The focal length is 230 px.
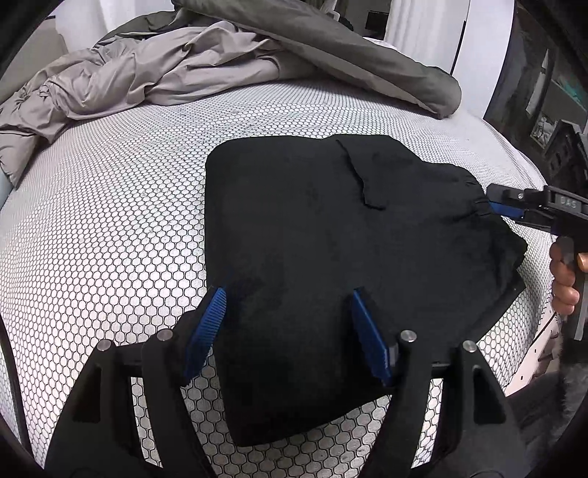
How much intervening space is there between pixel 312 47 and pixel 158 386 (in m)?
0.664

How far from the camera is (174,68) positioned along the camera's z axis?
43.2 centimetres

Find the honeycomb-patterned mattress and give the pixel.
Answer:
(110, 239)

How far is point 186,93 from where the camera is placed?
47.2 cm

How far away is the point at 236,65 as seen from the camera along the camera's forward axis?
19.67 inches

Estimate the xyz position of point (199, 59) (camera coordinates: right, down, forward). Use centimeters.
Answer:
(-23.9, -48.0, 44.2)

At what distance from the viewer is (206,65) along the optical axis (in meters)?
0.457

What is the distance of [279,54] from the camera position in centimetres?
49.6

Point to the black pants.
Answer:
[312,228]

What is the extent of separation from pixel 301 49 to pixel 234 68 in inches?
7.56

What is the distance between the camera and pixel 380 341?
0.079 m

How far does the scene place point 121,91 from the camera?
1.355 feet

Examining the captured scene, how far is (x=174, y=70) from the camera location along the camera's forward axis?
1.412 feet

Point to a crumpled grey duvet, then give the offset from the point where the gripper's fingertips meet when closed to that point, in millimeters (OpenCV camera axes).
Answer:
(165, 74), offset (-327, -470, 298)

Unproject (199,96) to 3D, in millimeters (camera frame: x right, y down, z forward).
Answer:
(-233, -368, 484)
